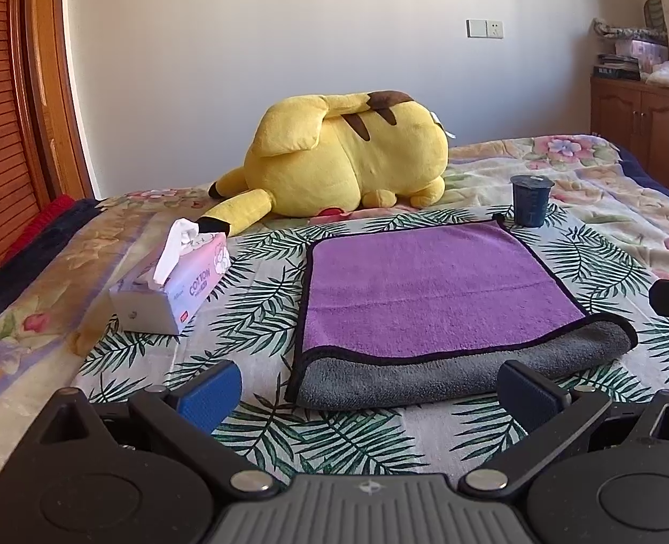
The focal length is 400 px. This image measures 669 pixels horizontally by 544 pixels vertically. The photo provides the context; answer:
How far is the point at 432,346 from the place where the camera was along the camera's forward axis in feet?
1.07

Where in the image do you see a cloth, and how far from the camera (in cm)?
(256,297), 44.5 cm

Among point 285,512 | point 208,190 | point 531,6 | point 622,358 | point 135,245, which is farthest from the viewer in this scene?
point 531,6

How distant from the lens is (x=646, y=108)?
1124 millimetres

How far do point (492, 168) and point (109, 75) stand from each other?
5.357ft

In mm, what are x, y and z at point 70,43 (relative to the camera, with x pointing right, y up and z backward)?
(-1263, 1048, -1317)

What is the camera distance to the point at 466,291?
395 millimetres

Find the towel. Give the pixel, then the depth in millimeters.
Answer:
[438, 295], 396 millimeters

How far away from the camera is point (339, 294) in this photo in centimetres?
41.9

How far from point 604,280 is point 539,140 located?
70.2 cm

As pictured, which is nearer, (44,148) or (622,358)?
(622,358)

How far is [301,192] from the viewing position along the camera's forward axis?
66.1 centimetres

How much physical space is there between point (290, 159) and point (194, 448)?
0.62 m

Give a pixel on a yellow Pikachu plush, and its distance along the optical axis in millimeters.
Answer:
(347, 158), 674 millimeters

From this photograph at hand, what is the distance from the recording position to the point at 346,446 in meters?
0.25

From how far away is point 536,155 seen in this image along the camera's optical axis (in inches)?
34.84

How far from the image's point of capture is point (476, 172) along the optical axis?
2.777ft

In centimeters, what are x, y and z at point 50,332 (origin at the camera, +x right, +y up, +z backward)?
(-38.1, -7.9, -42.6)

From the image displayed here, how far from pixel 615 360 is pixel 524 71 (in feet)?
5.42

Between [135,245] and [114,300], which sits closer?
[114,300]
